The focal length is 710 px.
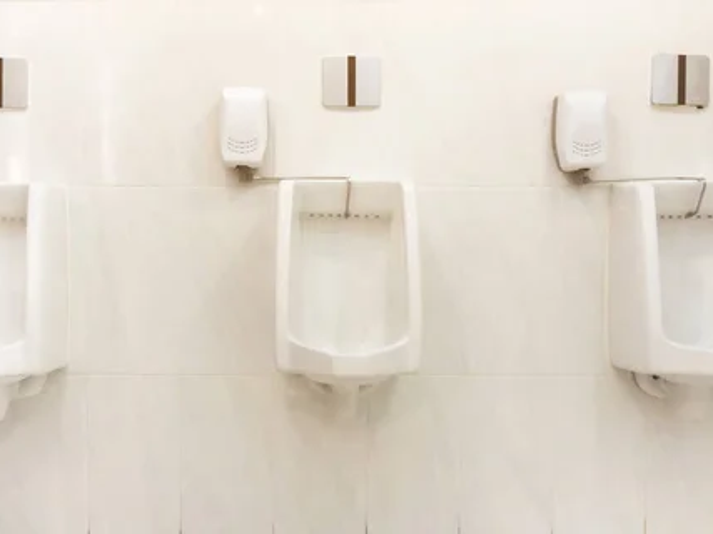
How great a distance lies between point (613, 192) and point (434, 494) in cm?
76

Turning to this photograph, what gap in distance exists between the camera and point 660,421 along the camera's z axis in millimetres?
1579

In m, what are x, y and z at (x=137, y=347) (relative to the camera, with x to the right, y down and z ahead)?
(-0.48, 0.18, 1.53)

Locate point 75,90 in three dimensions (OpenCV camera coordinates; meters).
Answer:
(-0.61, -0.38, 1.52)

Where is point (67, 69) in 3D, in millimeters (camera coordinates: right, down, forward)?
(-623, -427, 1520)

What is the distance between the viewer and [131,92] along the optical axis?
4.99 ft

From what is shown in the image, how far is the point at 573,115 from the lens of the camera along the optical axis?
148 centimetres

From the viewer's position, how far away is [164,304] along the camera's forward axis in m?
1.53

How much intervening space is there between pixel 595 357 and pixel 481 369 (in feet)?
0.82

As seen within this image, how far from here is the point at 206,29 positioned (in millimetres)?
1520

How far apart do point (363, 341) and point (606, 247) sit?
1.87ft

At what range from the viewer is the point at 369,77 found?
1520mm

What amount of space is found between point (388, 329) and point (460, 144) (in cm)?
43

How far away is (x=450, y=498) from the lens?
155 centimetres

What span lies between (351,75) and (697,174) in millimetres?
781

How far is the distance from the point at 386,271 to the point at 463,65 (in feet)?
1.56

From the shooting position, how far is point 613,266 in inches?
60.5

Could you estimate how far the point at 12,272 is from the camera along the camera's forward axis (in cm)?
149
